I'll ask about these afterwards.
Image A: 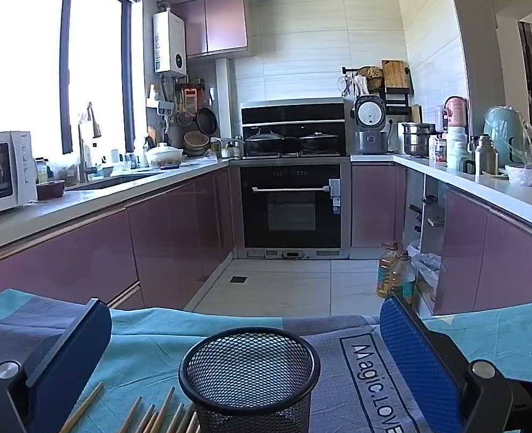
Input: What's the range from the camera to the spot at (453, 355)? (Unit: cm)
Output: 7cm
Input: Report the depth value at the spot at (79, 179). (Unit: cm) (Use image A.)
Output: 153cm
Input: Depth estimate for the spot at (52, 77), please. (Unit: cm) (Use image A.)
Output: 150cm
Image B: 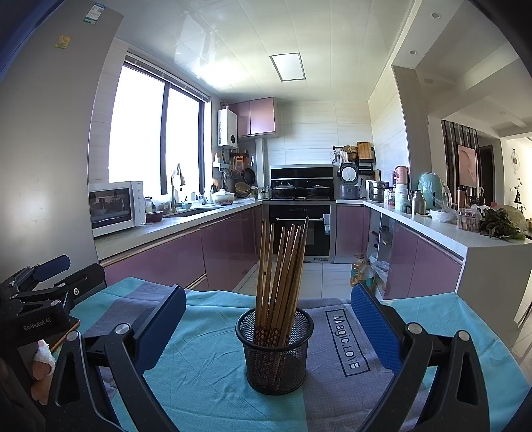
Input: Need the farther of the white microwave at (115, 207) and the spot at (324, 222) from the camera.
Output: the spot at (324, 222)
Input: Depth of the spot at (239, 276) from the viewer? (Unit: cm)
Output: 197cm
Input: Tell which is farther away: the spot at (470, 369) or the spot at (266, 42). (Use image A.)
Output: the spot at (266, 42)
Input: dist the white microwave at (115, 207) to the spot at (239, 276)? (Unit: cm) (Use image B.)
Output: 139cm
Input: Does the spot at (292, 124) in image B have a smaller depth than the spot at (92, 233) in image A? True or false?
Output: false
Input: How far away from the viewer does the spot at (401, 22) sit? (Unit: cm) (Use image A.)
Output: 249cm
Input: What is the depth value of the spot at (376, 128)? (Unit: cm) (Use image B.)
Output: 211cm
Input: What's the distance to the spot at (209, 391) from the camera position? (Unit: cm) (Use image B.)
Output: 19cm
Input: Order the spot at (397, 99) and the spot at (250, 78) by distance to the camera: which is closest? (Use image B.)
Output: the spot at (397, 99)
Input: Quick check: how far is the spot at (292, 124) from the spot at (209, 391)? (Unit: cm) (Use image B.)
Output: 300cm
